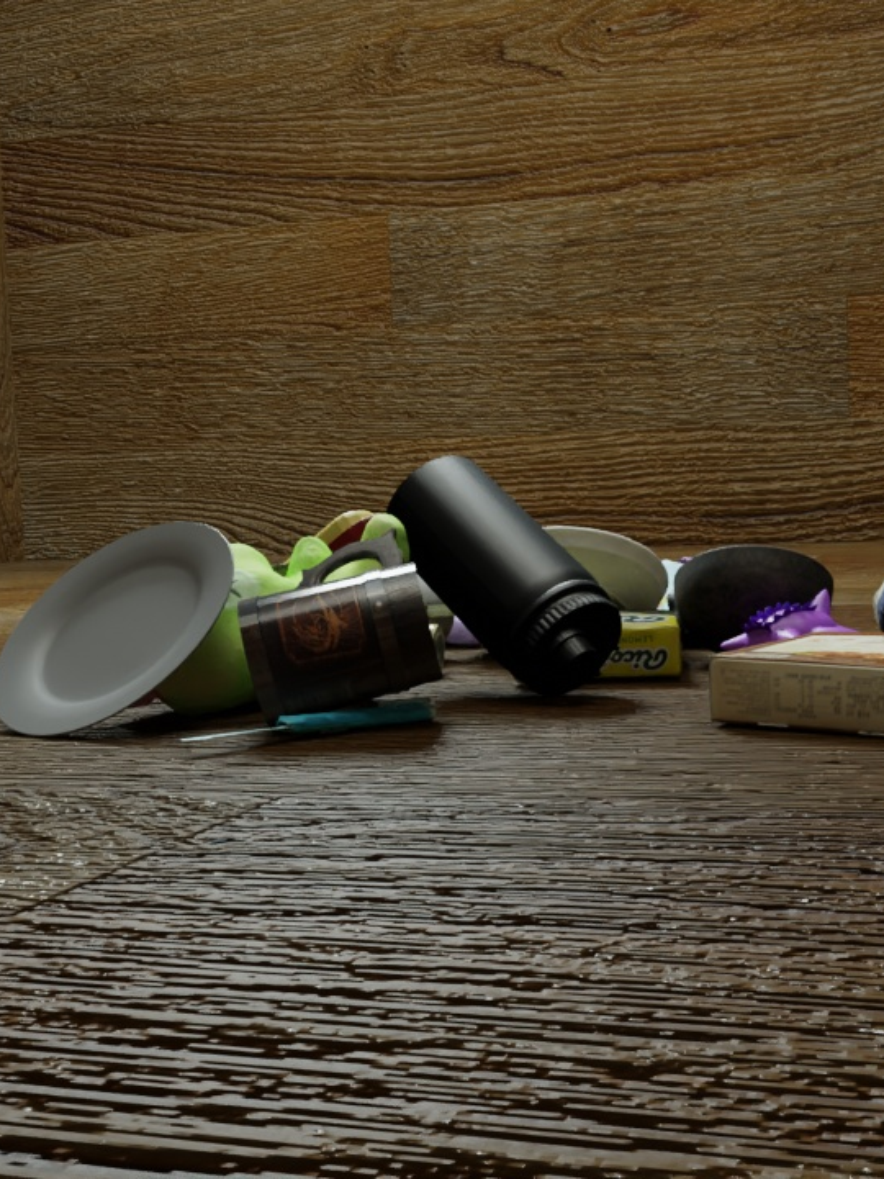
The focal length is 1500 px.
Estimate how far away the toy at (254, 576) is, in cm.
101.4
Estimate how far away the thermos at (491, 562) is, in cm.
102.9
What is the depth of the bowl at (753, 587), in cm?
113.3
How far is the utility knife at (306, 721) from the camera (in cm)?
87.6
